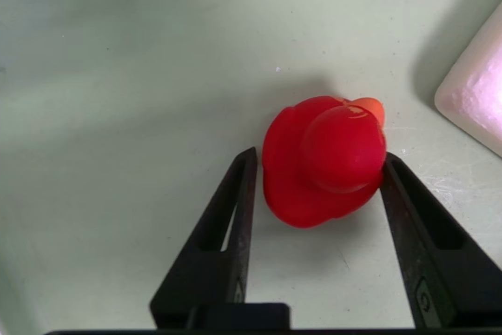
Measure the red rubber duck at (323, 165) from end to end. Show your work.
Real size ≈ 5.0 cm
Edges: (323, 96), (323, 222)
Apparent size = 222 - 96 = 126 px
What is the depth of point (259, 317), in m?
0.062
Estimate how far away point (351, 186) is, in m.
0.097
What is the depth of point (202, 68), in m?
0.115
